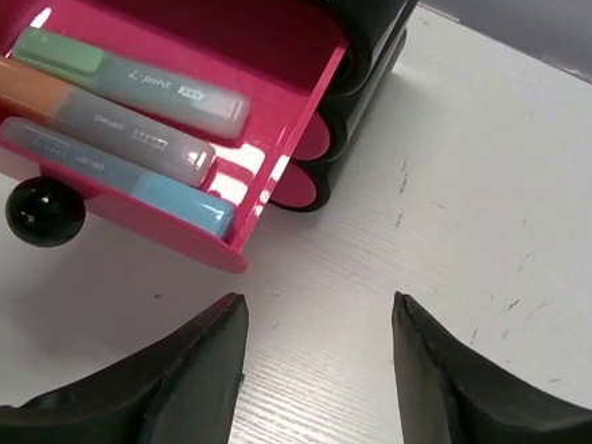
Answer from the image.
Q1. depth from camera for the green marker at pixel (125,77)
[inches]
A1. 10.6 inches.

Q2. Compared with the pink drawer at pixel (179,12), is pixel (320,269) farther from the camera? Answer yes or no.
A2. Yes.

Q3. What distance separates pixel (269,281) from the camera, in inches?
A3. 14.5 inches.

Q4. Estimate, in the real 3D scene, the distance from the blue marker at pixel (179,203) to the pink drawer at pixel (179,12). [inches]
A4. 4.5 inches.

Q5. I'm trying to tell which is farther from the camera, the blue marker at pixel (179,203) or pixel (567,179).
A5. Pixel (567,179).

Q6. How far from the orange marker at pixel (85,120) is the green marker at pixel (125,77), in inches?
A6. 1.2 inches.

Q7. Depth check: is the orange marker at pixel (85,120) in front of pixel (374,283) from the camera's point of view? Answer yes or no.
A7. Yes.

